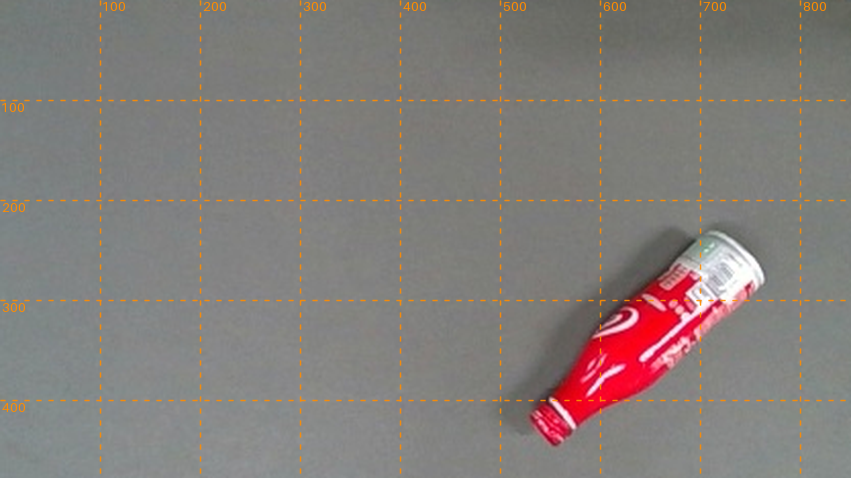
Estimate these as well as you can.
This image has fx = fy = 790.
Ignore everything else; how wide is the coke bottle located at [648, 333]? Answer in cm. 5.2 cm
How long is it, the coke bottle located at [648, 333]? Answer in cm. 19.4 cm
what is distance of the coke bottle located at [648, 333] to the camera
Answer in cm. 52.5 cm
